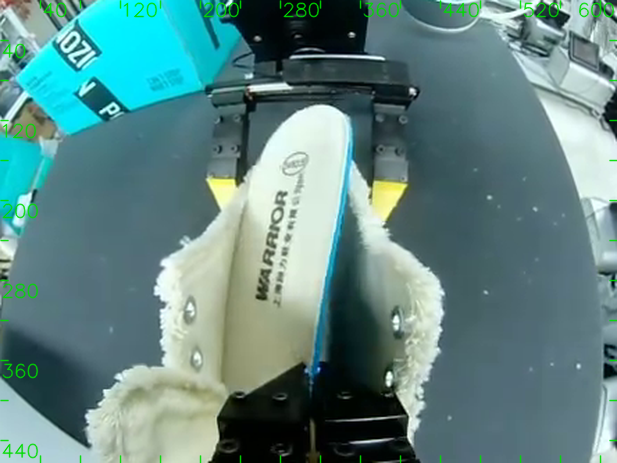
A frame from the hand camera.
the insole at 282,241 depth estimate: 12.9 cm
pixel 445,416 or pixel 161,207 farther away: pixel 161,207
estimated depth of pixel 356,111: 24.4 cm
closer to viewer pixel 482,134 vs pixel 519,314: pixel 519,314
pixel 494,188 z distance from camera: 19.9 cm
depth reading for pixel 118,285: 20.4 cm
